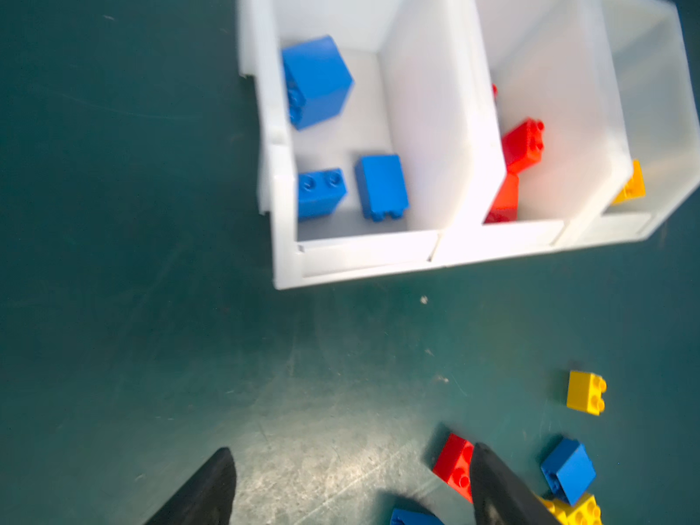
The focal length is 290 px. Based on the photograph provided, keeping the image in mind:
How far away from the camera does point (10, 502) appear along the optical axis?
0.454 feet

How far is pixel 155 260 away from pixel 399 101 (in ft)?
0.625

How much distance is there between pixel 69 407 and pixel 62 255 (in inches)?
3.01

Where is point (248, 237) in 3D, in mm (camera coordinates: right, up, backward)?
(-67, 14, -194)

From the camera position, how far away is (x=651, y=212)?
0.896 feet

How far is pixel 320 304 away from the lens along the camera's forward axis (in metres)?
0.203

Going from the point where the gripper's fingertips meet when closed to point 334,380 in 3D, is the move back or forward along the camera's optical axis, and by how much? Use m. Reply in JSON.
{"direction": "forward", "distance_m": 0.108}

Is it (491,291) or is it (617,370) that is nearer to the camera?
(491,291)

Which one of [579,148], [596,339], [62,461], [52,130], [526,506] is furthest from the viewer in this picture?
[596,339]

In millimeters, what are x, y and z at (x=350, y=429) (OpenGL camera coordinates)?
(0, -108, -197)

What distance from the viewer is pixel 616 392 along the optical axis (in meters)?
0.289

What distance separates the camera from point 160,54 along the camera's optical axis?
193mm

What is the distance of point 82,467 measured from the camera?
14.9 centimetres

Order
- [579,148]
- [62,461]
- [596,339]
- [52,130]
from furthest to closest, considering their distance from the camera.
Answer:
1. [596,339]
2. [579,148]
3. [52,130]
4. [62,461]

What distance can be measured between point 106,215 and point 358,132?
170 millimetres

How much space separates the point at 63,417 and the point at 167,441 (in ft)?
0.171

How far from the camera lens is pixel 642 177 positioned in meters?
0.274

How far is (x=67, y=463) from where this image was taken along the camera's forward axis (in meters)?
0.148

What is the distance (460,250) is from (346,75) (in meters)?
0.129

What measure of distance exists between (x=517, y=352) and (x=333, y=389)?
168mm

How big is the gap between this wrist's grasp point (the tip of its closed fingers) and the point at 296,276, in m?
0.095

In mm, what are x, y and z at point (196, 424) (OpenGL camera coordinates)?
(-91, -89, -169)

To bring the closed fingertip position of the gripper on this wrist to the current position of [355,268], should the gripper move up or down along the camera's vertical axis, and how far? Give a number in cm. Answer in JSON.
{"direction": "up", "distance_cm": 5.2}

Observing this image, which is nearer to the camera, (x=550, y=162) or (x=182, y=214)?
(x=182, y=214)

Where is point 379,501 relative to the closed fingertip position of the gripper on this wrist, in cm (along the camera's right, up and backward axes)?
(2.1, -10.0, -10.6)

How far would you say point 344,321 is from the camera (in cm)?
20.7

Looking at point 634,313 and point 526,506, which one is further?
point 634,313
